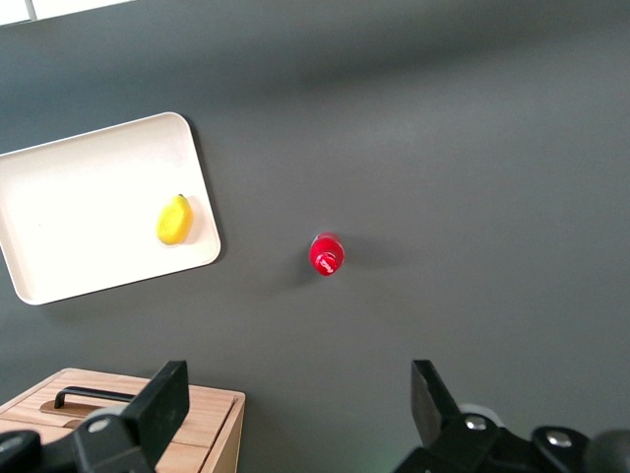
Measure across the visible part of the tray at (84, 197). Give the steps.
Real span ≈ 26.8 cm
Edge pixels: (82, 134), (120, 284)
Apparent span = √((120 − 82)² + (284 − 134)²) = 155 px
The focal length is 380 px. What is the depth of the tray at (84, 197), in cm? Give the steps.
Depth = focal length × real span ÷ apparent span = 380 × 26.8 ÷ 155 = 65.7 cm
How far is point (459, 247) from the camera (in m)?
0.671
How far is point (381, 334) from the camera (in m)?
0.686
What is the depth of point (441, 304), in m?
0.681
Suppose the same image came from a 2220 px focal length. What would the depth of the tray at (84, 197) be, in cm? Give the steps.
Depth = focal length × real span ÷ apparent span = 2220 × 26.8 ÷ 155 = 383.8 cm
